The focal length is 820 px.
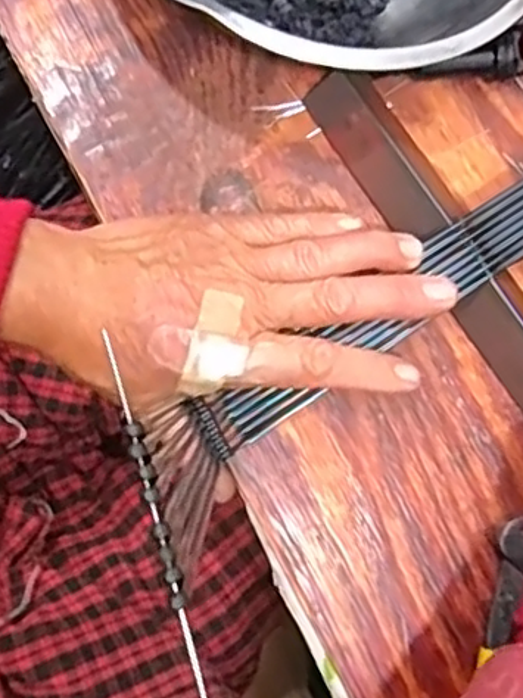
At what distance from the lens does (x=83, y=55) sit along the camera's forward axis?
388 mm

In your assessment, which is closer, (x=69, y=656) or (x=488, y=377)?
(x=488, y=377)

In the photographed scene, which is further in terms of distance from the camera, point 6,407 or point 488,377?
point 6,407

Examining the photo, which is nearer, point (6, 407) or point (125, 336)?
point (125, 336)

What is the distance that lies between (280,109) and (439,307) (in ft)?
0.40

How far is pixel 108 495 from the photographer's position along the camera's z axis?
0.60 meters

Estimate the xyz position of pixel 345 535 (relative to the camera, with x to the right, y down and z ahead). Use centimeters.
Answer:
(3.8, 8.4, 38.9)

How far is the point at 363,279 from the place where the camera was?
365 millimetres

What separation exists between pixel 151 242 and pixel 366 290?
0.10 meters

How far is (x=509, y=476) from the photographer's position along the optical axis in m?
0.40

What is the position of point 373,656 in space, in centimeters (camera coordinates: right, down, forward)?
(5.0, 13.7, 38.8)

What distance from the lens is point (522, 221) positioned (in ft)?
1.25

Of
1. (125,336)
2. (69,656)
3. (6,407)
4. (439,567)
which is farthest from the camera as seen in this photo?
(6,407)

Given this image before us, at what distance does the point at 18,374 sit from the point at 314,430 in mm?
269

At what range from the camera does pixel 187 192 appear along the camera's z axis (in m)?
0.39

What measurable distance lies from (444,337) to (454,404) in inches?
1.24

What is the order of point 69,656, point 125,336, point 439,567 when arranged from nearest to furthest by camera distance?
point 125,336 → point 439,567 → point 69,656

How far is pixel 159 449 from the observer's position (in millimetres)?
374

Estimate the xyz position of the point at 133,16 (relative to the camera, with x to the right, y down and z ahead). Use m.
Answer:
(-0.063, -0.162, 0.388)

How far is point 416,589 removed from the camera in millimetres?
390

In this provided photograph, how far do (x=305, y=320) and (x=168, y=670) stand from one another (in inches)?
11.11

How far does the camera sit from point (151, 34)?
390mm

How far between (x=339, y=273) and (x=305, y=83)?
4.06 inches
